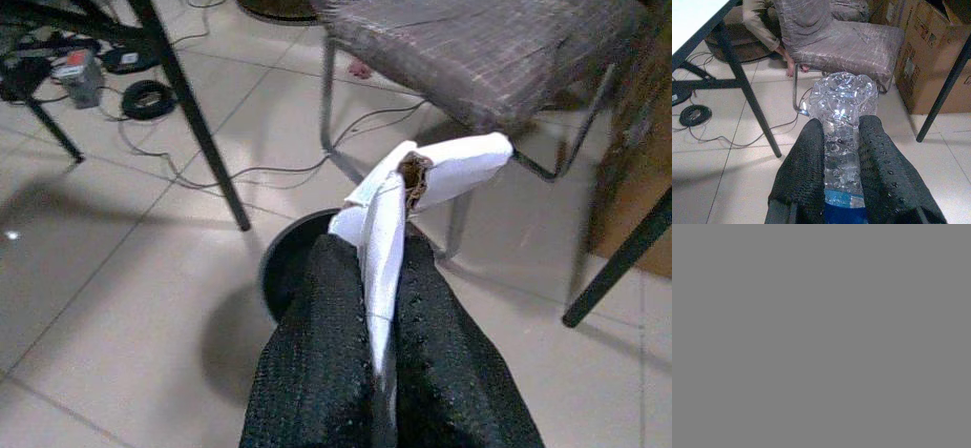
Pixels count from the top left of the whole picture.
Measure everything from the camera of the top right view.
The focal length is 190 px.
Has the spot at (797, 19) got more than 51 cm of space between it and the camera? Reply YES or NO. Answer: YES
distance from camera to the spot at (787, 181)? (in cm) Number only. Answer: 6
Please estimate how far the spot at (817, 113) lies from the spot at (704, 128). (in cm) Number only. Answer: 115
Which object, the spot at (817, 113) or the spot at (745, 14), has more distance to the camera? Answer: spot at (745, 14)
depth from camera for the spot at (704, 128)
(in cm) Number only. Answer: 105
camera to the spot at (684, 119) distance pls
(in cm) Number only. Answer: 108
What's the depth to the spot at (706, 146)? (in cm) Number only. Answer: 97
